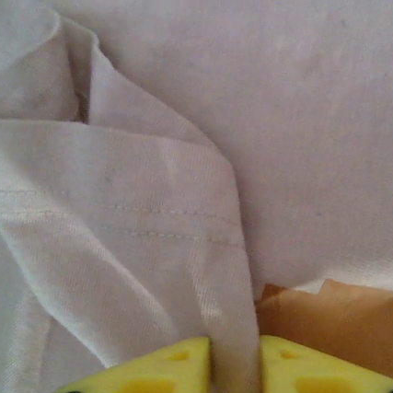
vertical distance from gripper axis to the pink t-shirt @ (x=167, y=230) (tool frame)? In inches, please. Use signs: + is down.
-1.1
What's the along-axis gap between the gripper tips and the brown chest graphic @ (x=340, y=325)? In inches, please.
0.2
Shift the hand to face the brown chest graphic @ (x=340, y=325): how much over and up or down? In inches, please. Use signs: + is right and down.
1.1, -0.2
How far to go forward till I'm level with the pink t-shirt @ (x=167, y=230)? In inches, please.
0.6
